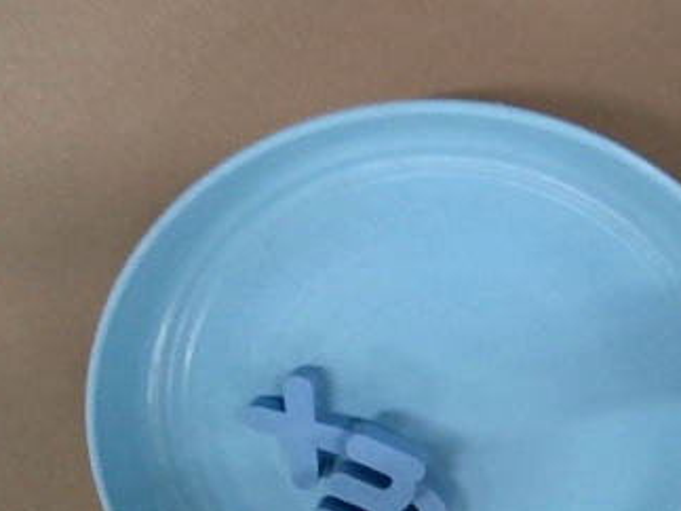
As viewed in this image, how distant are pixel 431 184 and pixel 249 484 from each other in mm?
112

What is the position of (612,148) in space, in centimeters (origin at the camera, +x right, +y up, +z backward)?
(6.4, 2.5, -18.8)

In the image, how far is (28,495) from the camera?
282 mm

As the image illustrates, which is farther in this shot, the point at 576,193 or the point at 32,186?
the point at 32,186

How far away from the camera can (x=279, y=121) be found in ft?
0.755

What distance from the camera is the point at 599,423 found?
23.2 centimetres

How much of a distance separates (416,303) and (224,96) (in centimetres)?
7.7

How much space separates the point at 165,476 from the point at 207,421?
0.068 feet

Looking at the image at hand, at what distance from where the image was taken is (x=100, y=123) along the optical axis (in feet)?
0.788

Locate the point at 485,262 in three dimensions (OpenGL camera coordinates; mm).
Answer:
(41, -2, -225)

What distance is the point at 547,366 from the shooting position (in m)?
0.230

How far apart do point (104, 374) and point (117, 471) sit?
3.2 cm

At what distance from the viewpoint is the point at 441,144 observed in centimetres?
20.9

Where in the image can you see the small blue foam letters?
(370, 488)

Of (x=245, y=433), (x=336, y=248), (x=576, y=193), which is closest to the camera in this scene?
(x=576, y=193)

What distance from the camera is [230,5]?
22.4 centimetres

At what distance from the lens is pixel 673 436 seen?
0.227 metres
